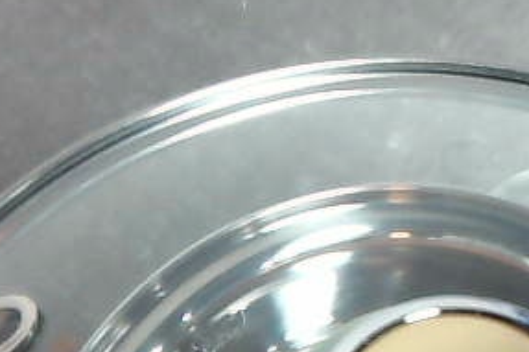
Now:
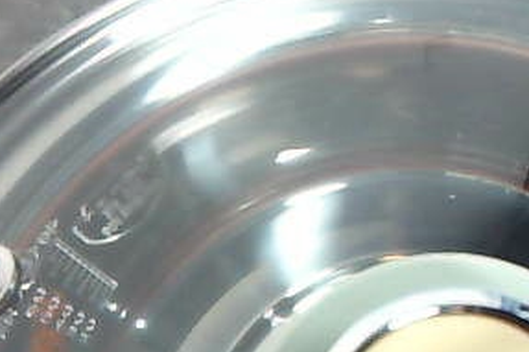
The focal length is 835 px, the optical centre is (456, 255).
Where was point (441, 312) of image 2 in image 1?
moved
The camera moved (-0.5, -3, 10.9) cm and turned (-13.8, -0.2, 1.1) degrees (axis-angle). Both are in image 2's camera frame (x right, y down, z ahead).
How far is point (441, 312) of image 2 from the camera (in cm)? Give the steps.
Match in image 1: it moved, so can't triangulate
Estimated depth ≈ 11.3 cm
